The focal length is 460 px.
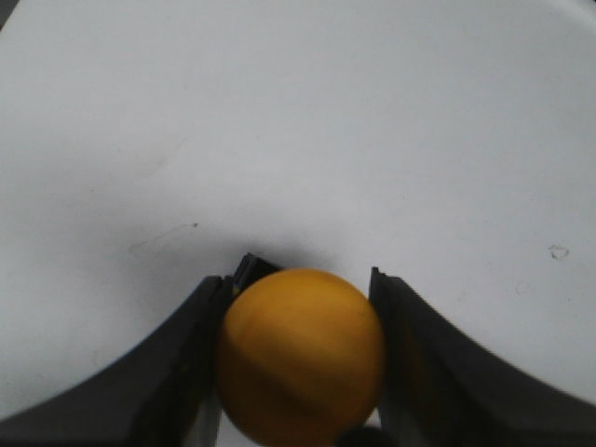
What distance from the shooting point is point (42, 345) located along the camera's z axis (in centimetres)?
15.5

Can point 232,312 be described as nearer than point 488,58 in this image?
Yes

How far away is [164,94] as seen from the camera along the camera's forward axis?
17.2 centimetres

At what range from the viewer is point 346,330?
0.101 m

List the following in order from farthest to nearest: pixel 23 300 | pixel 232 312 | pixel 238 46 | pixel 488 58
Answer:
pixel 488 58
pixel 238 46
pixel 23 300
pixel 232 312

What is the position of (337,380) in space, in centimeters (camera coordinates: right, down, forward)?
(0.8, 3.8, 9.8)

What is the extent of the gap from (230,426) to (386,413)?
0.078 metres

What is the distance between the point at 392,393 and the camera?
0.337ft

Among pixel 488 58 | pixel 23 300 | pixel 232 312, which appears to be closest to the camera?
pixel 232 312

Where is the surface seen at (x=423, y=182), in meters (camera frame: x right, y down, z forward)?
(0.051, -0.008, 0.189)

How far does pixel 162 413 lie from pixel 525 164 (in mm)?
182

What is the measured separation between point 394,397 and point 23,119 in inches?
5.89

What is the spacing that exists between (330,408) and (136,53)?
14.1cm

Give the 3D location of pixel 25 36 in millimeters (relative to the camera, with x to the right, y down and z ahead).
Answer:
(-97, -59, 164)

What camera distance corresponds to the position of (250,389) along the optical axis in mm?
98

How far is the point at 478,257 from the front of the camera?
19.0cm

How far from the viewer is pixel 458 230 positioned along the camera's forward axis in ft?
0.621

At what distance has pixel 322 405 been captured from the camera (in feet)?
0.317

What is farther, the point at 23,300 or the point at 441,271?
the point at 441,271

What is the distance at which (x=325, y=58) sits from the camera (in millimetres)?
186

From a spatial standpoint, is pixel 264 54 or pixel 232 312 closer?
pixel 232 312

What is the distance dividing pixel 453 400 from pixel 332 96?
13.4 centimetres
